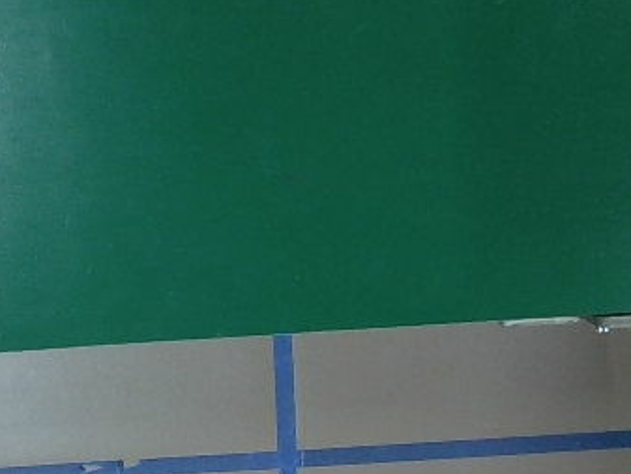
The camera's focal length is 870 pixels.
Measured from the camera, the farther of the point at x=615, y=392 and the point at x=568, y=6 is the point at x=615, y=392.
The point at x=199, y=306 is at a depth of 14.4 inches.
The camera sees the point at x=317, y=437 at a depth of 17.9 inches.
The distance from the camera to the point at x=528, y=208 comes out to 14.7 inches.
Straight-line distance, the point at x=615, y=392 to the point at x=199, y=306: 9.2 inches.
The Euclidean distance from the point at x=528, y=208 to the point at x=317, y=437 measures 6.6 inches.
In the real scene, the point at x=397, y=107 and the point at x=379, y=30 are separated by 1.2 inches, point to point.
